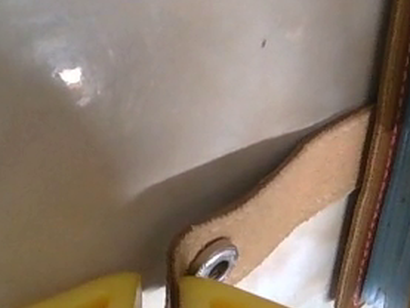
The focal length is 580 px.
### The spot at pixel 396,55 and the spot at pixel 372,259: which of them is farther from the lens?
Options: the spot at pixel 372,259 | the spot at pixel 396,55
the spot at pixel 372,259

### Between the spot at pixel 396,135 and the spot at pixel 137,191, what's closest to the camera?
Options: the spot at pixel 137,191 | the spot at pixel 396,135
the spot at pixel 137,191

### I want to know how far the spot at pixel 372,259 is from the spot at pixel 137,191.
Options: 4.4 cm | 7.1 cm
7.1 cm

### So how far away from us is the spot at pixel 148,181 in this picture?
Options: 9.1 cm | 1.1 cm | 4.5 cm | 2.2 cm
9.1 cm

